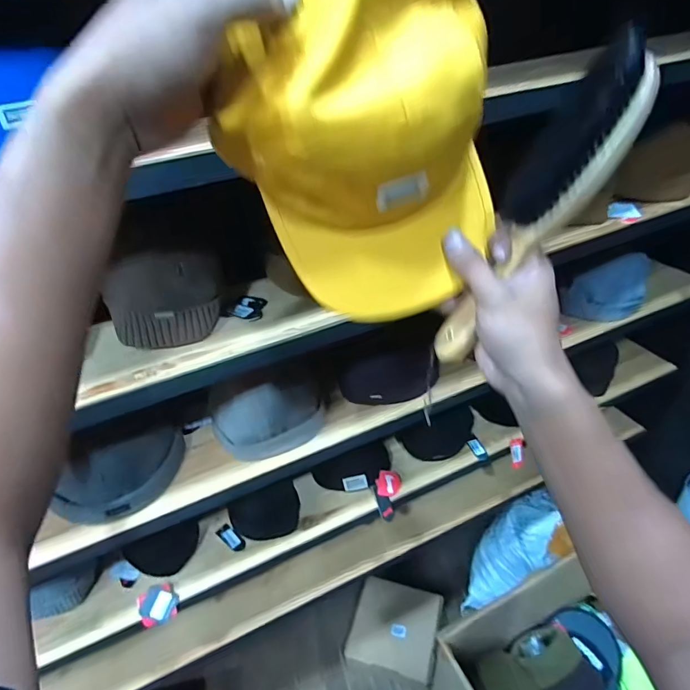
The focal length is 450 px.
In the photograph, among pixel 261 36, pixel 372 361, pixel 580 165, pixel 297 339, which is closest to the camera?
pixel 261 36

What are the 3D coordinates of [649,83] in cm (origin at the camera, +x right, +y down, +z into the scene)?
(20.0, -17.1, 30.0)

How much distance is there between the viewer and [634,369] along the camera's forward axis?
1136 mm

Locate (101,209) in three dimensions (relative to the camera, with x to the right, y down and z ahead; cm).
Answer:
(-13.4, -7.5, 25.3)

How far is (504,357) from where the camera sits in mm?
326

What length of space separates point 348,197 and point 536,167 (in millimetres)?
141

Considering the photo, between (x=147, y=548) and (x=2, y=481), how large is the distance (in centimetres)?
64.2

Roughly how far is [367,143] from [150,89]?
121mm

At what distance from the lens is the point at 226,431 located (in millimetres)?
697

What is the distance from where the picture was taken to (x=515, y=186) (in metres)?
0.350

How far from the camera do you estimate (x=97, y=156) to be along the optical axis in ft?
0.789

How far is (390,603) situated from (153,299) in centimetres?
135.2

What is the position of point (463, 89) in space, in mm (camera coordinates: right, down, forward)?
(73, -157, 284)

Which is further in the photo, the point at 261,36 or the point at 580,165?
the point at 580,165

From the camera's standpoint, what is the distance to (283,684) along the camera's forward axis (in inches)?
52.55

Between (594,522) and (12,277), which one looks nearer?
(12,277)

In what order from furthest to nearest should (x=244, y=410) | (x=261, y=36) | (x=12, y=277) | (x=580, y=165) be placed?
1. (x=244, y=410)
2. (x=580, y=165)
3. (x=261, y=36)
4. (x=12, y=277)

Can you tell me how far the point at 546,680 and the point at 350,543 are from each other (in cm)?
48.1

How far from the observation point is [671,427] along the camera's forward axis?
1.239 meters

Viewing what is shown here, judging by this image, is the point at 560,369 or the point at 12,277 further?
the point at 560,369

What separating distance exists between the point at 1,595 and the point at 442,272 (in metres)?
0.339

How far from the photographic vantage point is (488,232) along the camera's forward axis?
367 millimetres

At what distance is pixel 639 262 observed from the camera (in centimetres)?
86.5
